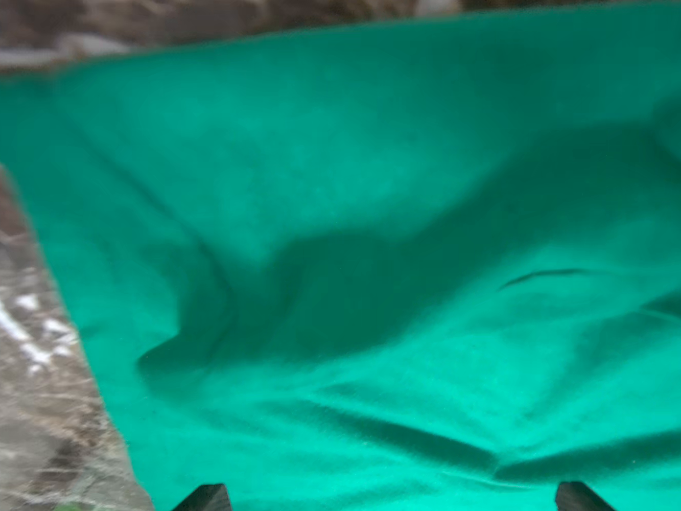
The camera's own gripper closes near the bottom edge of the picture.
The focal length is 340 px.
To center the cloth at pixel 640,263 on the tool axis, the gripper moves 6.2 cm to the right and 5.8 cm up.
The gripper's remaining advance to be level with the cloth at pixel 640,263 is 1.9 cm.
